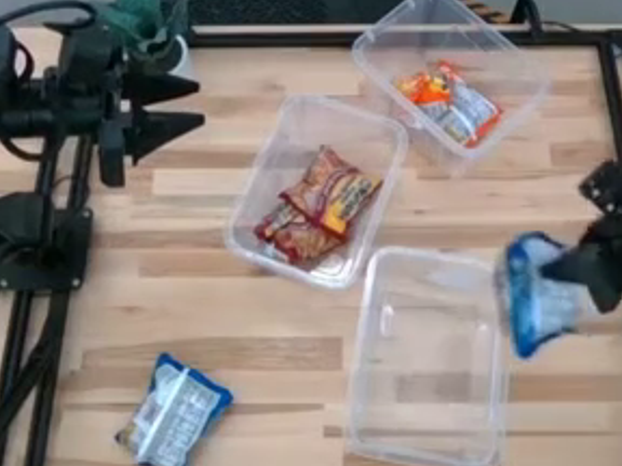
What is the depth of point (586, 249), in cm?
60.8
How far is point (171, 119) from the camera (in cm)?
65.5
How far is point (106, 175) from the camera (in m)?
0.61
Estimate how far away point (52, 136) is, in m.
0.65
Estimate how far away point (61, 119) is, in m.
0.64
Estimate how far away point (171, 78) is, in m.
0.70
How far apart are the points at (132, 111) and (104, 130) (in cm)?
3.8
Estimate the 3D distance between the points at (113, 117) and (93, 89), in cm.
5.0
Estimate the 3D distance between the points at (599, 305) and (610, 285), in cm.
2.0
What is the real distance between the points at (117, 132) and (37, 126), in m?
0.09
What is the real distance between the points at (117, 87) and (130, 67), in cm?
2.4
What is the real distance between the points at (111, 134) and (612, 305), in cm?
45.8
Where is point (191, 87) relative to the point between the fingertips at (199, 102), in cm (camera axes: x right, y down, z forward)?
-1.2, -1.6, 1.5
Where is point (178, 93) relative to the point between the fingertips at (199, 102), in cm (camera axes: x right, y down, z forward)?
-2.6, -1.0, 1.7
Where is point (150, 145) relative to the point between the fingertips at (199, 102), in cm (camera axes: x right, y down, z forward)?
-4.0, 4.3, -3.5
